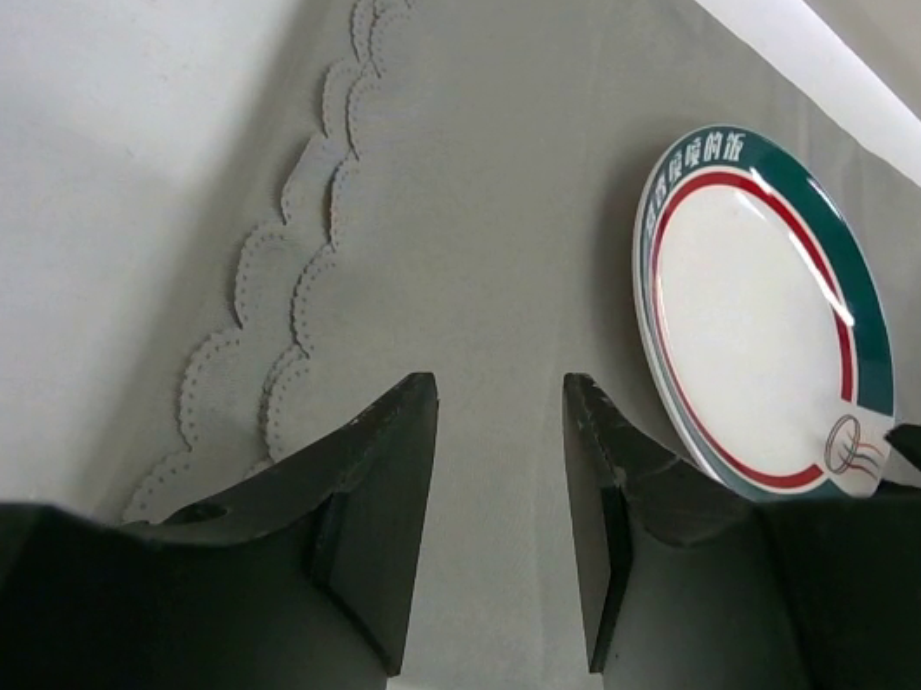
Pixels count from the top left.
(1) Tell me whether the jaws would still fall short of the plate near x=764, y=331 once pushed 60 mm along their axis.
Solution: Yep.
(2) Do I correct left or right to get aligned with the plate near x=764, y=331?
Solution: Right.
